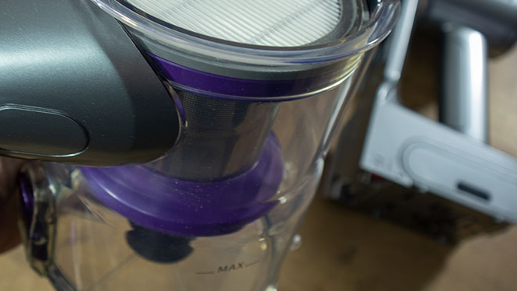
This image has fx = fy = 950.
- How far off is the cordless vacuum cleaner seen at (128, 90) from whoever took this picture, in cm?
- Around 35.8 cm.
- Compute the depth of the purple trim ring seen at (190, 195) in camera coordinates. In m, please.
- It's roughly 0.415 m from the lens.
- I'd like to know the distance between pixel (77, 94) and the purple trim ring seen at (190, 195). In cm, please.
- Best guess: 8.3 cm.
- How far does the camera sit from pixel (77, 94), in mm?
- About 358 mm from the camera.
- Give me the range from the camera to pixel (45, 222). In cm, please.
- Roughly 49.4 cm.
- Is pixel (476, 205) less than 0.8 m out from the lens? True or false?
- true
